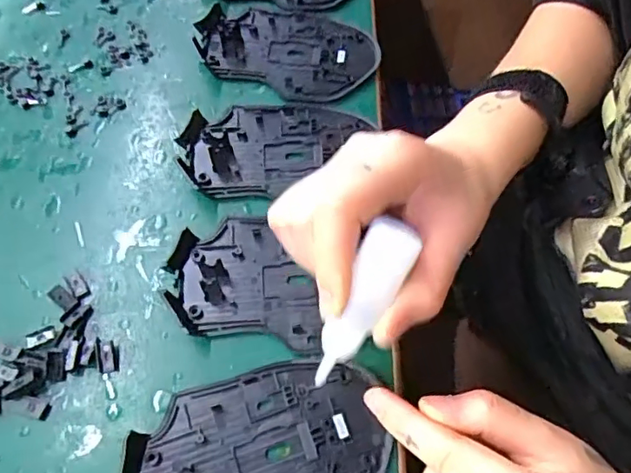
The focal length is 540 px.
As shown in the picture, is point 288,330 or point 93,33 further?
point 93,33

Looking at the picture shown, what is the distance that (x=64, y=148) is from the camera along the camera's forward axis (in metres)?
0.323

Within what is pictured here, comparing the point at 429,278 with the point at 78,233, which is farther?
the point at 78,233

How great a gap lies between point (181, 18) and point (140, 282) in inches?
7.43

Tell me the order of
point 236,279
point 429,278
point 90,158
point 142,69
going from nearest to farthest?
point 429,278, point 236,279, point 90,158, point 142,69

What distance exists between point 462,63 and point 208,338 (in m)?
0.639

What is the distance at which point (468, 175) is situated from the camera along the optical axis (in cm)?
25.8

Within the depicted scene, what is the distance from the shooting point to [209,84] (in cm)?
34.8

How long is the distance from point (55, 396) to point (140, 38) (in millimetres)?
230

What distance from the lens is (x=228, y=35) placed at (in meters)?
0.359

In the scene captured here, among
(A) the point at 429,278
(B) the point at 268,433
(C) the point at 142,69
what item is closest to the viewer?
(A) the point at 429,278

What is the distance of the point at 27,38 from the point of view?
1.181 ft

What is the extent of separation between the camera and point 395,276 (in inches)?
8.52

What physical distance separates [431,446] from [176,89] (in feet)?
0.842

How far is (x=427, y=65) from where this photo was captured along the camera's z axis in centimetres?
75.6

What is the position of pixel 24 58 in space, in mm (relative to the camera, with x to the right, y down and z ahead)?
(-182, -112, 353)

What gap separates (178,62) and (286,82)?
0.236 ft

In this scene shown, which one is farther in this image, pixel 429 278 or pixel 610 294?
pixel 610 294

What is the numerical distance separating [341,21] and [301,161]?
0.121 meters

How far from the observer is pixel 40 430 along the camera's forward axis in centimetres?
25.1

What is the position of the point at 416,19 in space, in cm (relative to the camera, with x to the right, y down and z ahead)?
(13.1, -27.8, 68.8)

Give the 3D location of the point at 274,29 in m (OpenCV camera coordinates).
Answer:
(-0.027, -0.140, 0.367)

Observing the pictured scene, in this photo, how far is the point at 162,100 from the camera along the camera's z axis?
34.1 centimetres
